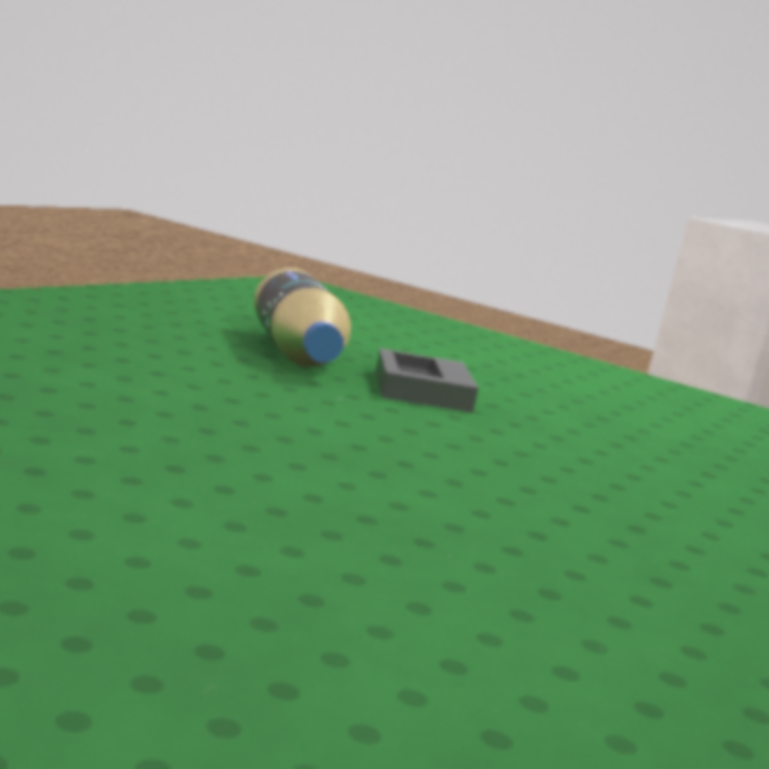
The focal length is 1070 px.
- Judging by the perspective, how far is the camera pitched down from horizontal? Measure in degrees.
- 14°
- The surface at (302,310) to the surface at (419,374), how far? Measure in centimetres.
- 10.7 cm
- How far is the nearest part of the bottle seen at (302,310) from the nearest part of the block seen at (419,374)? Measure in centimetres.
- 3.0 cm
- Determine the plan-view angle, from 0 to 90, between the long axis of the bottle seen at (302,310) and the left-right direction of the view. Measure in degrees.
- 74°
